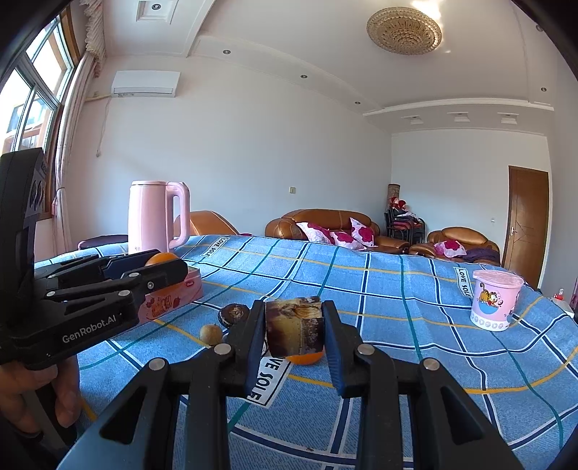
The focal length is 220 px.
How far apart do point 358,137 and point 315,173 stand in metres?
1.305

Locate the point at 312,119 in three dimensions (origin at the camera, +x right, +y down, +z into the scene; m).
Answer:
(0.312, -1.964, 2.954)

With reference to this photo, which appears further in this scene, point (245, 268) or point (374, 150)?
point (374, 150)

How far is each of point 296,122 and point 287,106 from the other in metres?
0.277

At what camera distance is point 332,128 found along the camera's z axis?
320.1 cm

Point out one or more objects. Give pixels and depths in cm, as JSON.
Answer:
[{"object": "small brown fruit", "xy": [211, 333], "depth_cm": 22.2}, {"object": "dark round fruit", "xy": [233, 315], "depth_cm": 26.4}]

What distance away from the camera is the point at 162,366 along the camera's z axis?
0.063 m

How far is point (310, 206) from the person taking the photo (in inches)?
126.28

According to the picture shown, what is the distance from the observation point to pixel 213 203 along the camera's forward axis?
7.912 feet

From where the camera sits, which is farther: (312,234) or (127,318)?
(312,234)

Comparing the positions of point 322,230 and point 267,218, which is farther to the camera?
point 267,218

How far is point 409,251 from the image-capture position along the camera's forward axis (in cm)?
312.8

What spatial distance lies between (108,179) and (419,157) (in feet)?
16.651

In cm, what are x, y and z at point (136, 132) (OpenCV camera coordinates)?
(-167.7, -125.7, 170.2)

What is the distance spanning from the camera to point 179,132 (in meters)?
1.998

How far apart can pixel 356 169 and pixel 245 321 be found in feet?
13.117

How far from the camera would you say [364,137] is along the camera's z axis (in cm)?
365.0

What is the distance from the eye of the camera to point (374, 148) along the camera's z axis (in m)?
3.876
